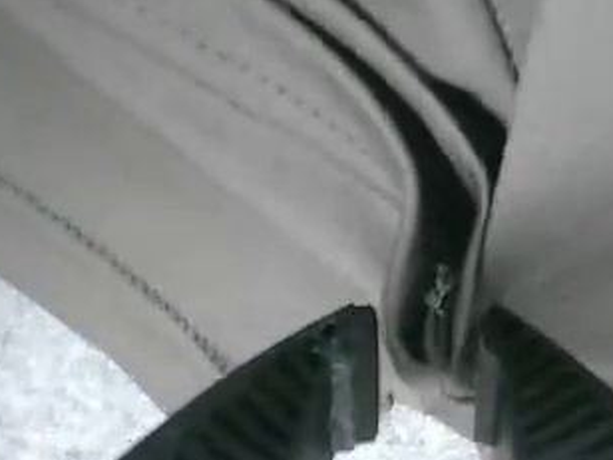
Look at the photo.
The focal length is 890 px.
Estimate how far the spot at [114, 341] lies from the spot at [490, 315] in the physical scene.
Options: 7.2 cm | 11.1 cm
7.2 cm
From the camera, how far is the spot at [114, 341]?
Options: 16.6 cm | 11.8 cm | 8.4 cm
16.6 cm
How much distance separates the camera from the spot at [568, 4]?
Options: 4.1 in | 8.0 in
4.1 in
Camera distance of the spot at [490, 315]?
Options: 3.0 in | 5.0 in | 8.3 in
5.0 in
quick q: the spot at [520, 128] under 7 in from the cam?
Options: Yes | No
Yes
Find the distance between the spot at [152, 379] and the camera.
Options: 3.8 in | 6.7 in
6.7 in
